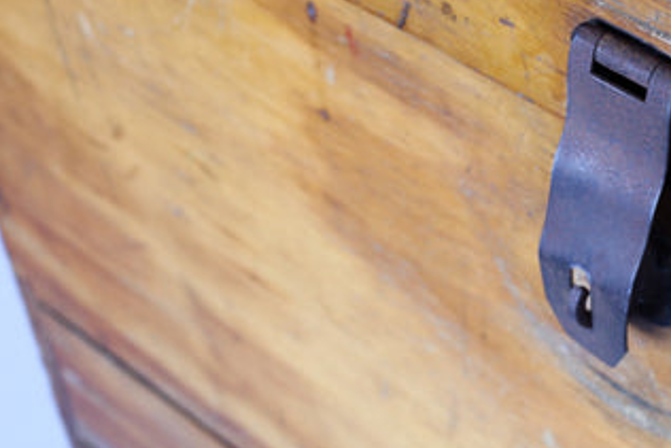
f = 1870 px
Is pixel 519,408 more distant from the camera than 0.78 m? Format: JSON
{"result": false}
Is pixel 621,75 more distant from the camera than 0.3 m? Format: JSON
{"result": true}
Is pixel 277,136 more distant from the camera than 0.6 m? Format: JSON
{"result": false}
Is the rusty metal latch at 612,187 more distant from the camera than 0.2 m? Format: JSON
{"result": true}
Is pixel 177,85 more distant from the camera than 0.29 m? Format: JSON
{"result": true}
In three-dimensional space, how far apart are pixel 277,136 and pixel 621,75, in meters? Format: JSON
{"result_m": 0.12}
